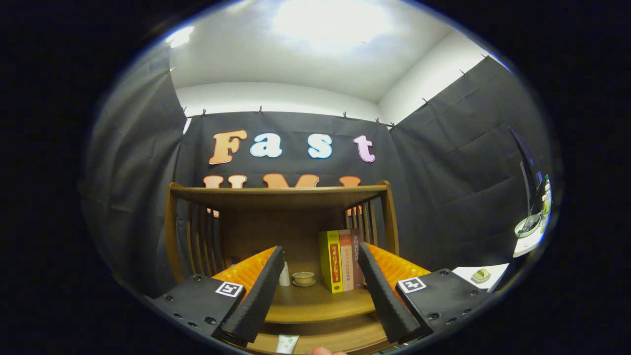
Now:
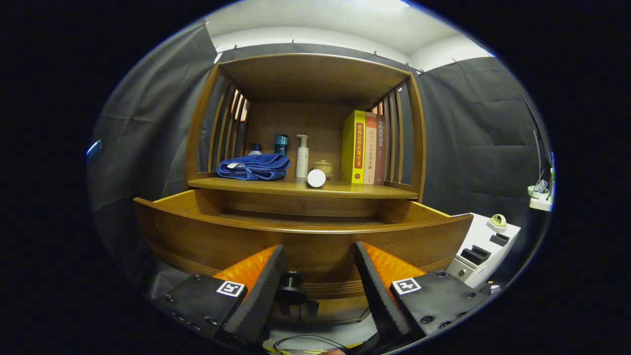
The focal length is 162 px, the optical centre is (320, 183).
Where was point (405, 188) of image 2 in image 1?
hidden
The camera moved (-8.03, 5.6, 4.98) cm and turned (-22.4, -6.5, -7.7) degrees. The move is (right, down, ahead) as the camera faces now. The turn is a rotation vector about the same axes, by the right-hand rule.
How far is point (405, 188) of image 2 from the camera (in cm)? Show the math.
Same point in image 1: hidden, so can't triangulate
Depth by eye ≈ 37.4 cm
